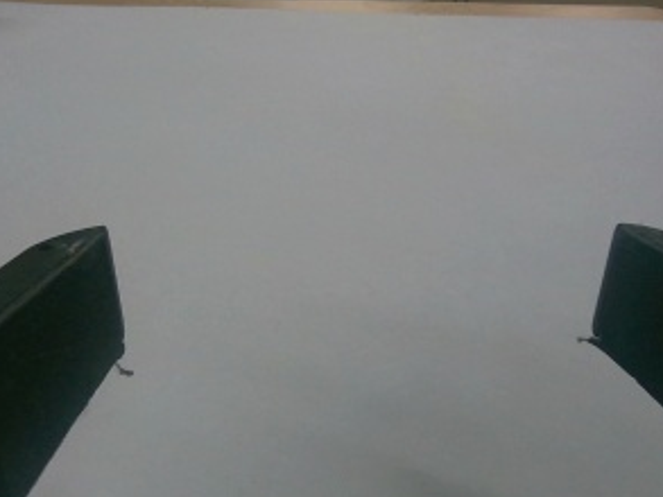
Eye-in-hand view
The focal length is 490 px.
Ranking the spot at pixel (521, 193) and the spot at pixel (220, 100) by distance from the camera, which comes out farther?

spot at pixel (220, 100)

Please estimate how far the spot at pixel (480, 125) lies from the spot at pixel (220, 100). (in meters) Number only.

0.160

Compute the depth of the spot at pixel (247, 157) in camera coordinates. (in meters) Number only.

0.258

